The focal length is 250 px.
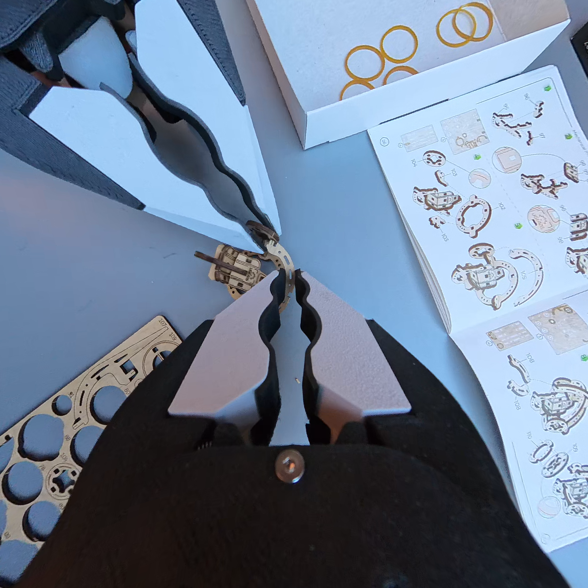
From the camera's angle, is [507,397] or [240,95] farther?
[507,397]

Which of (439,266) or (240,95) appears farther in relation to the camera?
(439,266)

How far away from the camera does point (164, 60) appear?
0.298ft

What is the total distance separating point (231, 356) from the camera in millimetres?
80

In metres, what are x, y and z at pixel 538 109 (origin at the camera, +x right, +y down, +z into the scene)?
(0.173, -0.131, 0.174)

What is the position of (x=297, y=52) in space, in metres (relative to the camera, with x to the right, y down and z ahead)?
(0.002, -0.175, 0.179)

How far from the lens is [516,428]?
15.1 centimetres

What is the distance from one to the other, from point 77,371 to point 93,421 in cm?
3.5

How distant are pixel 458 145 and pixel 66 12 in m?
0.211

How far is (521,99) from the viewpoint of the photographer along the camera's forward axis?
17.5cm

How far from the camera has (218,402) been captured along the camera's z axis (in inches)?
2.61

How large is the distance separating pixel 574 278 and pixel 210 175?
25.5cm

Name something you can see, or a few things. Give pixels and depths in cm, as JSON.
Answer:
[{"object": "open instruction booklet", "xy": [477, 254], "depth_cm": 16.1}, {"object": "grey tabletop", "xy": [79, 222], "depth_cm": 17.1}]

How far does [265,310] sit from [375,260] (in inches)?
4.01

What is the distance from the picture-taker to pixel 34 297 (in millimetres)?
168

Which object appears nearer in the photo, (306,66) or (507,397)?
(507,397)

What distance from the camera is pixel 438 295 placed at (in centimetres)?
16.4

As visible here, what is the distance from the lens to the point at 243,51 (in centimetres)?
17.9
